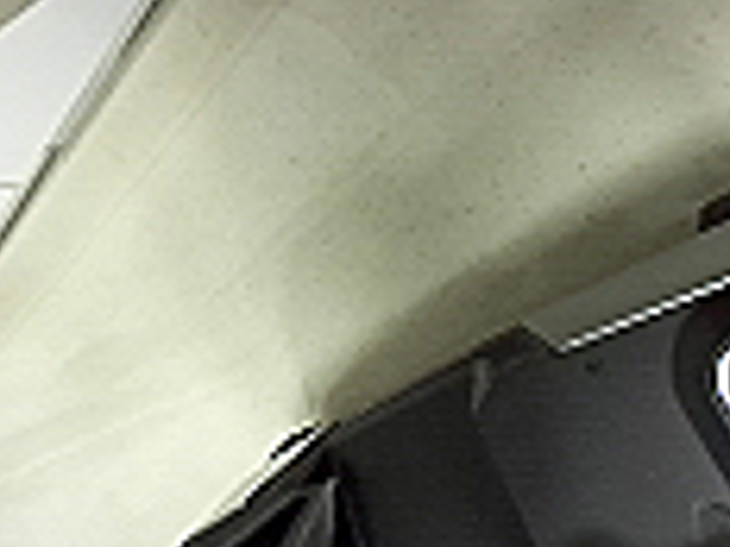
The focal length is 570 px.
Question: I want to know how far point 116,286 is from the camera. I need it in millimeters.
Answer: I'd say 1034 mm.

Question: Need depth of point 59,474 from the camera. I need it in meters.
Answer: Depth: 1.265 m.

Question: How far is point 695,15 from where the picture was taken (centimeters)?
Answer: Close to 48.1 cm.

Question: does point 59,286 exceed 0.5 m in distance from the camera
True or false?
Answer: True.

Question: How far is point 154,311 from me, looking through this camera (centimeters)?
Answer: That's 98.6 cm.

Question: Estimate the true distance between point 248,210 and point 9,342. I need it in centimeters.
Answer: roughly 80.0 cm

